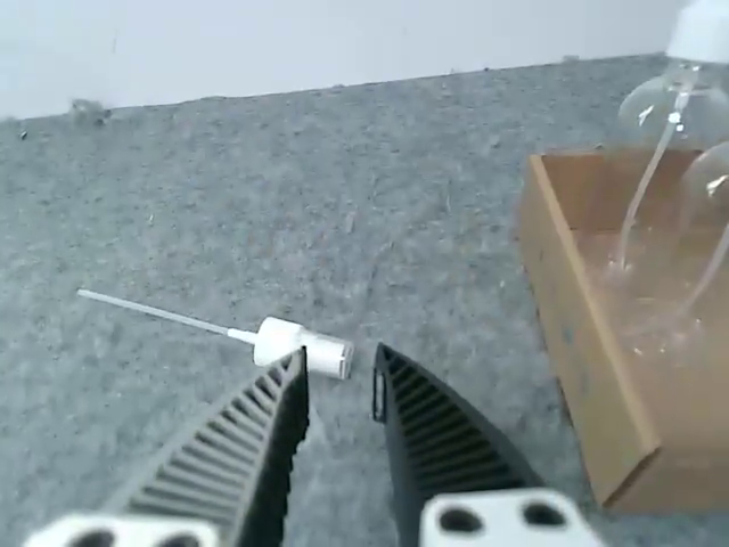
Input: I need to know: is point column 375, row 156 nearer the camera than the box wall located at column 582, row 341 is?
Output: No.
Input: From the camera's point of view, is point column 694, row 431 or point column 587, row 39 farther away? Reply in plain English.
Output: Point column 587, row 39 is further.
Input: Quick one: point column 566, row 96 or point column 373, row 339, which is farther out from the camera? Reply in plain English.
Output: Point column 566, row 96 is further.
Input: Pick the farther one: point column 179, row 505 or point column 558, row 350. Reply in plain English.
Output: point column 558, row 350
